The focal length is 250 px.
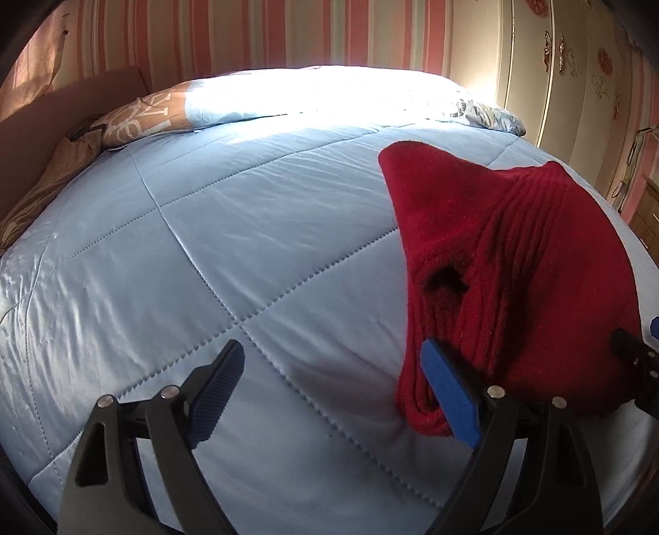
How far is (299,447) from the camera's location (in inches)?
3.99

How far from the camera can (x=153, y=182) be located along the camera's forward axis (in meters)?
0.357

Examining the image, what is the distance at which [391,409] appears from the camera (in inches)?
4.53

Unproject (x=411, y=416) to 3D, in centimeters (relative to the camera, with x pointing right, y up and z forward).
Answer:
(3.8, -6.8, 10.0)

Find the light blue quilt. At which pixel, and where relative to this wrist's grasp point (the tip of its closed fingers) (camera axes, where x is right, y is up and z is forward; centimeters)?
(246, 246), offset (-7.3, 5.6, 8.3)

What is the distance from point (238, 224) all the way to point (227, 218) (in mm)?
21

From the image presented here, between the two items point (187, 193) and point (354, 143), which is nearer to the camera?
point (187, 193)

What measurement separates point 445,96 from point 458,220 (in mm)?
845

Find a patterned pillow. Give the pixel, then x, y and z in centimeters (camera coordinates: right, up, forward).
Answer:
(139,119), at (-71.5, 56.7, 61.8)

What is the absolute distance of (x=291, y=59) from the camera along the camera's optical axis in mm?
1203

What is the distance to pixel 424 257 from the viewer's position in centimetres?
11.5

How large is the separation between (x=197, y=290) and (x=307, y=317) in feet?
0.294

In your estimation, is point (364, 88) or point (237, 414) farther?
point (364, 88)

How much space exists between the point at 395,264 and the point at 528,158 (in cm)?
61.2

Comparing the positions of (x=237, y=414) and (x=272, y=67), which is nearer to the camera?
(x=237, y=414)

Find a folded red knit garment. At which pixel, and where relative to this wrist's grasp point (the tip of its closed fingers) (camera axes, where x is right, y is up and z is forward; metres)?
(514, 263), offset (0.090, 0.038, -0.031)

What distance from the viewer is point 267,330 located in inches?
5.97

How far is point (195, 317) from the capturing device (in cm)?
15.7

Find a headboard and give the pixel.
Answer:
[61, 110]

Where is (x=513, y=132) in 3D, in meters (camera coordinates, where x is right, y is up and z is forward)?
(0.747, 0.563, 0.713)

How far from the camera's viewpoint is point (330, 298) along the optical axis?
171mm
